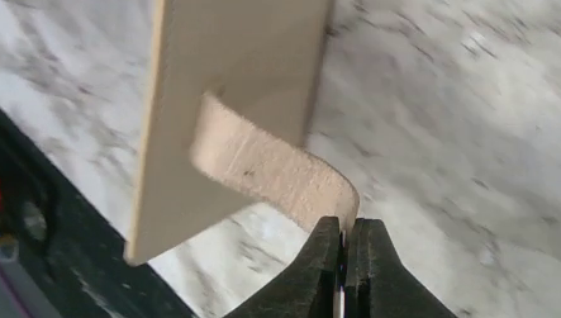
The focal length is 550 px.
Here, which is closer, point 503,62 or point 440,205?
point 503,62

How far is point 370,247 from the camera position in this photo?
11.5 cm

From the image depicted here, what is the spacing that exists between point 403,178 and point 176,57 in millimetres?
92

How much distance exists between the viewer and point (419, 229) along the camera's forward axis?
0.654 feet

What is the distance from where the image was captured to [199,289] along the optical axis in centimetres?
31.8

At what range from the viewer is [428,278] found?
0.202 m

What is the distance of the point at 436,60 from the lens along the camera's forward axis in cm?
17.8

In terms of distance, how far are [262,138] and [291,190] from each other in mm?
17

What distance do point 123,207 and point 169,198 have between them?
0.589 ft

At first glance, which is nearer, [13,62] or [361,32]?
[361,32]

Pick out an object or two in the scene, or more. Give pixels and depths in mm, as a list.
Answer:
- tan strap (267, 166): 156 mm

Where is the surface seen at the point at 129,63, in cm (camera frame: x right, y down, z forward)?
(-7.8, -5.0, 30.8)

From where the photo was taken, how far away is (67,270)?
42.9cm

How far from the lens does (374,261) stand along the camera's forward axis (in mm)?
105

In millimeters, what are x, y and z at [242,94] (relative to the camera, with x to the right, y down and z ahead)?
(-12, -21, 184)

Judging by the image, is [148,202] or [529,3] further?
[148,202]

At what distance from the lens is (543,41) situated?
15.0cm

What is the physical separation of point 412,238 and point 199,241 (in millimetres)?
138
